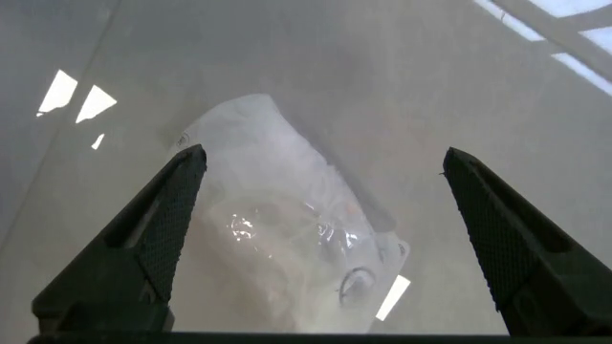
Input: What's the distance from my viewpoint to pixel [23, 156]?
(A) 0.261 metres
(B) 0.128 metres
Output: A
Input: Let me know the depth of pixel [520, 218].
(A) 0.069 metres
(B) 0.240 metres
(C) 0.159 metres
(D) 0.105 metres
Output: D
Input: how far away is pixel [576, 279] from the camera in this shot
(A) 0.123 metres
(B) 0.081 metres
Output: B
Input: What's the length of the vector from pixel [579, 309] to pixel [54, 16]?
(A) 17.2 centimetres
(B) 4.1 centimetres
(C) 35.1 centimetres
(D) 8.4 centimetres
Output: C
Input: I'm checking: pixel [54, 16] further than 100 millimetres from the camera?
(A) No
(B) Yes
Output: B
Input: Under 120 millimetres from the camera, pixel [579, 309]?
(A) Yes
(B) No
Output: A
